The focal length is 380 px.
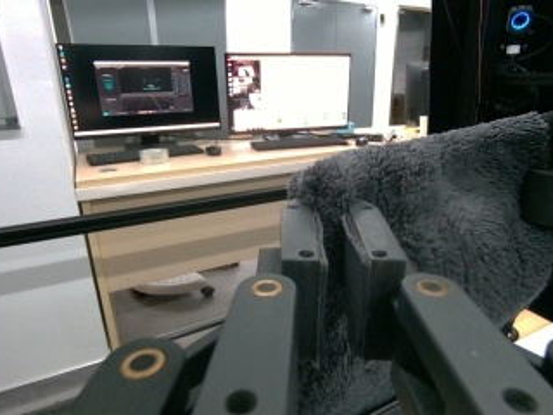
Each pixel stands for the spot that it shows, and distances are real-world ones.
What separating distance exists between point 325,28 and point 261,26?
111.8 centimetres

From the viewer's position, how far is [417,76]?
2.357 metres

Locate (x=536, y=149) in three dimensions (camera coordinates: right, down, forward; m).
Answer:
(0.109, -0.024, 0.153)

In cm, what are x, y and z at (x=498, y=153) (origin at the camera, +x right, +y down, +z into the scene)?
(9.4, -2.3, 15.5)

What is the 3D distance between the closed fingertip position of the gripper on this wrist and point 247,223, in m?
1.422

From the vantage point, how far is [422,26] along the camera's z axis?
18.239 feet

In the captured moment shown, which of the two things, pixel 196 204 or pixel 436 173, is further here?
pixel 196 204

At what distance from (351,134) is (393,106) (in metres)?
3.969

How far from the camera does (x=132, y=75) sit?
5.087ft

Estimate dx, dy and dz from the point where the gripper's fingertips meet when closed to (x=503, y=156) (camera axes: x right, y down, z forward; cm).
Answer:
(8.3, -2.9, 4.2)

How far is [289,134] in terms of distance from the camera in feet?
6.133

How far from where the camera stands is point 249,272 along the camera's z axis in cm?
211.7

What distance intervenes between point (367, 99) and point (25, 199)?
492.4 centimetres

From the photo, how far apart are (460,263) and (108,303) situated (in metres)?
1.412

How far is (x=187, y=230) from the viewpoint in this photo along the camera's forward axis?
1424 millimetres

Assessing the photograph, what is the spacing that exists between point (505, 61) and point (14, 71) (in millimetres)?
1612

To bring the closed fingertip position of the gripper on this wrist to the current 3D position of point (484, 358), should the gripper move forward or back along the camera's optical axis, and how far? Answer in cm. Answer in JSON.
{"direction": "back", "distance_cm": 6.8}

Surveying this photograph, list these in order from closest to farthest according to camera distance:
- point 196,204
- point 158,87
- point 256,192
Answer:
point 196,204 → point 256,192 → point 158,87

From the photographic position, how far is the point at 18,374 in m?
1.257

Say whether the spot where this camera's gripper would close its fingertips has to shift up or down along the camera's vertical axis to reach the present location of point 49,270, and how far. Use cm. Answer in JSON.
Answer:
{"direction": "down", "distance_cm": 19.4}

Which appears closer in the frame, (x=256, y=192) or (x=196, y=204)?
(x=196, y=204)

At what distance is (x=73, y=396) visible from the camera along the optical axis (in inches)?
52.36

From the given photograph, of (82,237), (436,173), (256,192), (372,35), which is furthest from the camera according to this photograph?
(372,35)

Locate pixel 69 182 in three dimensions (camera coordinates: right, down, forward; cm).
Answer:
(-63.2, -7.7, 116.5)

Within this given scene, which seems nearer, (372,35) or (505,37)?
(505,37)

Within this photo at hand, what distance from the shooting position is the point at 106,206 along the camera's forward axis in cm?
123.5

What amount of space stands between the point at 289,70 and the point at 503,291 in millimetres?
1744
